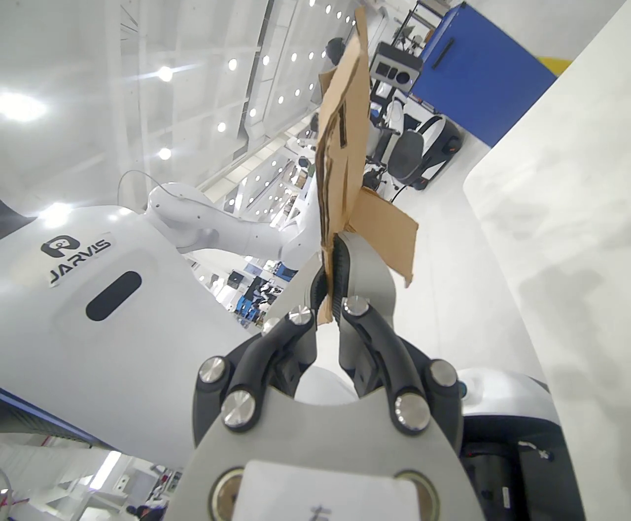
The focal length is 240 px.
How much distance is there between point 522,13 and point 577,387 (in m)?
3.89

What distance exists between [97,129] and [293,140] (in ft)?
13.86

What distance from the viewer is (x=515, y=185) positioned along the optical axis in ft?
1.35

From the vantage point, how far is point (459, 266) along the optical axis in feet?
4.49

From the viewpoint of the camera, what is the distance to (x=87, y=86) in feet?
9.71

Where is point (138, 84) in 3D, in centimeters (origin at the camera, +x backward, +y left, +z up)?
(-351.0, 303.6, 274.5)

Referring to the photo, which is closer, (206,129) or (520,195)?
(520,195)

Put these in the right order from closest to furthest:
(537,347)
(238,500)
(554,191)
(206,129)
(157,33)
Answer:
(238,500) < (537,347) < (554,191) < (157,33) < (206,129)

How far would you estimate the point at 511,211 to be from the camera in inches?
15.40

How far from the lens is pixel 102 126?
11.235 ft

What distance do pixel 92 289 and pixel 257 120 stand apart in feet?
23.15

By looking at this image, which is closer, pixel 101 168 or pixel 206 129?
pixel 101 168

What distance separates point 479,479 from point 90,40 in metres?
5.36

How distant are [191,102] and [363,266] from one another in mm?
5866

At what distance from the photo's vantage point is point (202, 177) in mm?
5751

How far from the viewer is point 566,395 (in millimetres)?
215

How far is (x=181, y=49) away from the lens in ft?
12.10

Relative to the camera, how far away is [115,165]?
390.6 cm

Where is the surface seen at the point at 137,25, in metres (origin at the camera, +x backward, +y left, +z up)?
(-3.012, 2.747, 3.312)

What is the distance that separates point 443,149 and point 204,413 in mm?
2357

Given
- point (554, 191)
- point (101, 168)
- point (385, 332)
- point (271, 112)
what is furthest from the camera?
point (271, 112)

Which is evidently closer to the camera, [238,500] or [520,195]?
[238,500]

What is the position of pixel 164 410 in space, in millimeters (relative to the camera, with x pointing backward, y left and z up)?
(-267, 192, -188)
